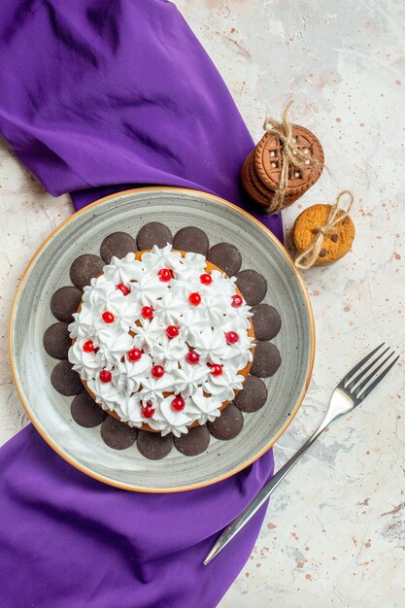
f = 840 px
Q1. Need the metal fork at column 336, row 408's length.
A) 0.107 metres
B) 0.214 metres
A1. B

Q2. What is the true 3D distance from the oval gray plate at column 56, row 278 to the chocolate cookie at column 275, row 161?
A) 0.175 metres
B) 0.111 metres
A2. A

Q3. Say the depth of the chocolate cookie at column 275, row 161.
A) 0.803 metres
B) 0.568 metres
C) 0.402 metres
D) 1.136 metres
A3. B

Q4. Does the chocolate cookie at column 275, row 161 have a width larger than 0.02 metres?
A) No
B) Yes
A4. B

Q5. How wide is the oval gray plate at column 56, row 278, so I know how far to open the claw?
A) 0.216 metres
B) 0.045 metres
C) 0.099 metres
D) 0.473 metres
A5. A

